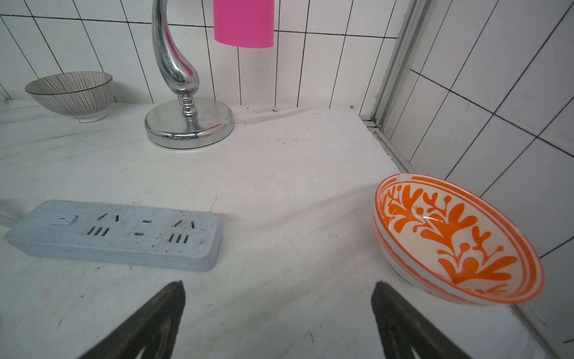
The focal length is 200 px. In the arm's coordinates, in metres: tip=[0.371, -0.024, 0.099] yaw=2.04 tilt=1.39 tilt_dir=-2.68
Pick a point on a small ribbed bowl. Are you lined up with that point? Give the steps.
Small ribbed bowl: pixel (72, 94)
Where the gripper would land if lowered straight down: (275, 351)
Error right in the image ≈ -0.324 m
Error up in the image ≈ 0.276 m
Image right, in the arm's axes = (cos(yaw), sin(yaw)) = (cos(2.04), sin(2.04)) = (-0.452, 0.892)
Image up, in the arm's axes = (-sin(yaw), cos(yaw)) = (-0.892, -0.452)
Move = error right × image right + error up × image up = -0.324 × (-0.452, 0.892) + 0.276 × (-0.892, -0.452) = (-0.100, -0.414) m
Target = tip + move = (0.371, -0.024) + (-0.100, -0.414) = (0.271, -0.438) m
Distance to move = √((-0.100)² + (-0.414)²) = 0.426 m
Lined up (within 0.02 m)? 0.426 ≥ 0.02, so no
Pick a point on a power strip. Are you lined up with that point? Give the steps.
Power strip: pixel (80, 231)
Where the gripper would land if lowered straight down: (275, 351)
Error right in the image ≈ -0.178 m
Error up in the image ≈ 0.071 m
Image right, in the arm's axes = (cos(yaw), sin(yaw)) = (cos(2.04), sin(2.04)) = (-0.452, 0.892)
Image up, in the arm's axes = (-sin(yaw), cos(yaw)) = (-0.892, -0.452)
Move = error right × image right + error up × image up = -0.178 × (-0.452, 0.892) + 0.071 × (-0.892, -0.452) = (0.017, -0.191) m
Target = tip + move = (0.371, -0.024) + (0.017, -0.191) = (0.388, -0.215) m
Distance to move = √(0.017² + (-0.191)²) = 0.192 m
Lined up (within 0.02 m)? 0.192 ≥ 0.02, so no
